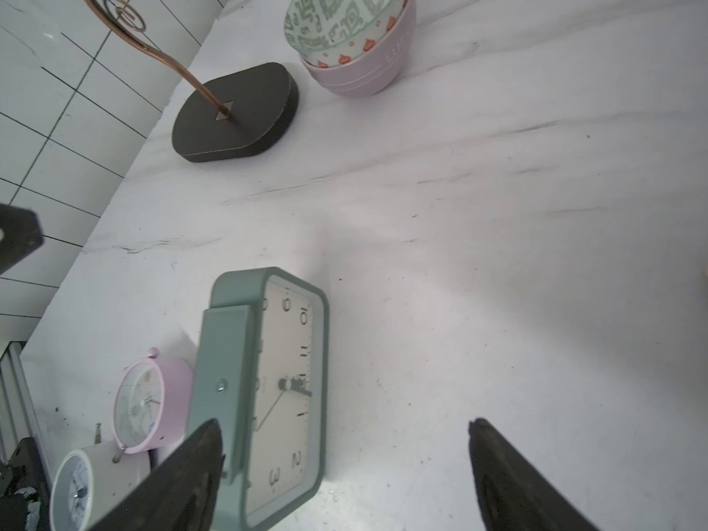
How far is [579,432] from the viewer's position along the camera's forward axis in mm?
181

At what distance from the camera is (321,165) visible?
328mm

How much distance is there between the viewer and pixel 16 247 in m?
0.126

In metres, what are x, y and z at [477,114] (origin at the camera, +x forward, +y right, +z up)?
(0.270, 0.111, 0.127)

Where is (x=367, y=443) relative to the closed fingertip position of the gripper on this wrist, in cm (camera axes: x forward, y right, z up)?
(13.1, 1.2, -7.5)

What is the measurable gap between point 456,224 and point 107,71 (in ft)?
1.947

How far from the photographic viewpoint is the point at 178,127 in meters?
0.436

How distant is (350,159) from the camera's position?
1.028 feet

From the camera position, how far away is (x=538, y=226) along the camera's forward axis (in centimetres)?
22.3

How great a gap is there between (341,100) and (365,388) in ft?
0.953

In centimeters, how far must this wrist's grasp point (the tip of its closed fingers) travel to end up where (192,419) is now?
12.4

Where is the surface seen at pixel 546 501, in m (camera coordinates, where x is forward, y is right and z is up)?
(0.064, 0.041, -0.046)

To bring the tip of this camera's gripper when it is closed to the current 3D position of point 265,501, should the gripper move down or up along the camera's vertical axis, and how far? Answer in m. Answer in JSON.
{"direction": "down", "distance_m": 0.076}

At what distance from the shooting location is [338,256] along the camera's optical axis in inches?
11.19

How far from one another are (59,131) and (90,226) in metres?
0.150

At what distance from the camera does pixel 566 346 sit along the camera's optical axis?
7.70 inches

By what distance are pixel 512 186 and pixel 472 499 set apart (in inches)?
8.26

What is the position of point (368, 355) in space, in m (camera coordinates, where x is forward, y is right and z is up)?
(0.246, 0.011, -0.069)

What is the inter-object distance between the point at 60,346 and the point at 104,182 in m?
0.267

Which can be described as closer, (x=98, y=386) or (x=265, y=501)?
(x=265, y=501)

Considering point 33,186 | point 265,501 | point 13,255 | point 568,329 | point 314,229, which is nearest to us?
point 13,255

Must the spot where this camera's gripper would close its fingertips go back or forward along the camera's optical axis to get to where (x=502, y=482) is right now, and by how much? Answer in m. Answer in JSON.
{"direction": "back", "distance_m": 0.019}

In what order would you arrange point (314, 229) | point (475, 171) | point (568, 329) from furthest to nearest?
point (314, 229) → point (475, 171) → point (568, 329)

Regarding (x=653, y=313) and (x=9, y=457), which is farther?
(x=9, y=457)

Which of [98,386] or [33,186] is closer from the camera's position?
[98,386]

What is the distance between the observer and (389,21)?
0.790 feet

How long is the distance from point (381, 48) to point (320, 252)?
17.4 cm
